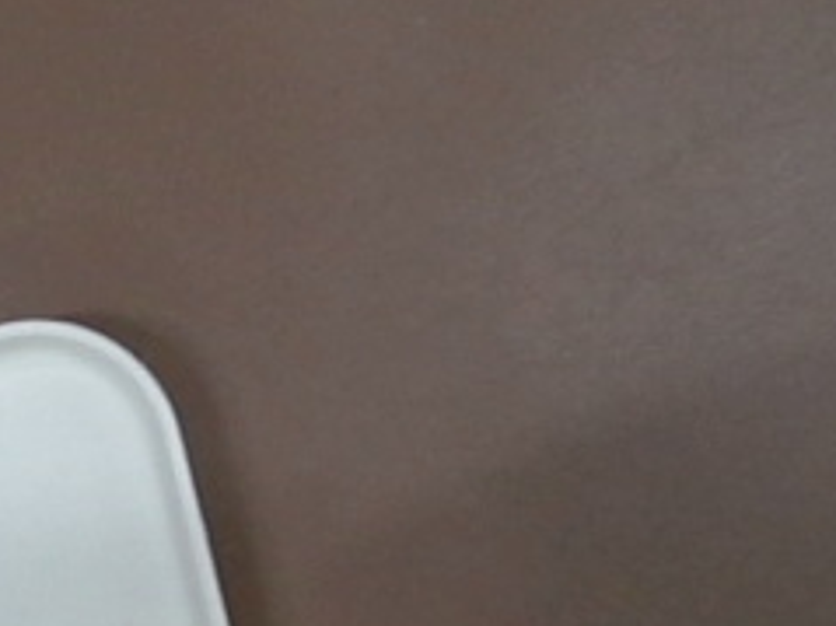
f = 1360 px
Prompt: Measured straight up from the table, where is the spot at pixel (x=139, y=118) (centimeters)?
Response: 0.0

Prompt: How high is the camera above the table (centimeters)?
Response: 31.4

